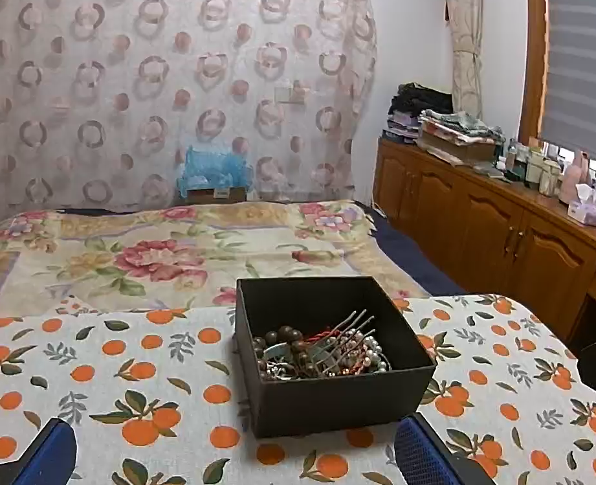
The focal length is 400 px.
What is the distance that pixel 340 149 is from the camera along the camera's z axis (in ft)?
7.444

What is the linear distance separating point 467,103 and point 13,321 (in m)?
2.275

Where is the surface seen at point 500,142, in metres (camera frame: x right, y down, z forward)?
(1.022, -0.528, 1.779)

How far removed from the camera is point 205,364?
0.315 meters

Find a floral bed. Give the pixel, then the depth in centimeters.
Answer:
[173, 250], 117.8 centimeters

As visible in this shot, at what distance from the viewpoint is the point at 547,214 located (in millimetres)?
1287

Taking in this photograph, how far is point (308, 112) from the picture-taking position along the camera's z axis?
2.150 m

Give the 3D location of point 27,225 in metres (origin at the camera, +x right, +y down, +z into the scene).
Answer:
(-0.917, -0.092, 1.143)

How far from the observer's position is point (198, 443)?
24.0cm

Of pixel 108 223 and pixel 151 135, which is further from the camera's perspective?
pixel 151 135

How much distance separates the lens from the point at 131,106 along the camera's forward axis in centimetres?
184.5

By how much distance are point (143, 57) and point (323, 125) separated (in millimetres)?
1038

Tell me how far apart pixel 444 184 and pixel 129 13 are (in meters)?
1.762

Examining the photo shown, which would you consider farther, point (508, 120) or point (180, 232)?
point (508, 120)

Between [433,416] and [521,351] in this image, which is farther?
[521,351]

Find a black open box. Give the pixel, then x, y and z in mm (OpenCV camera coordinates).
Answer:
[334,392], at (26, 96, 245)

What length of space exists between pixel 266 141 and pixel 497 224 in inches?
49.81

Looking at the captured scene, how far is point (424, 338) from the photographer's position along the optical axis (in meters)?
0.388

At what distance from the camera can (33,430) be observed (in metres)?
0.217
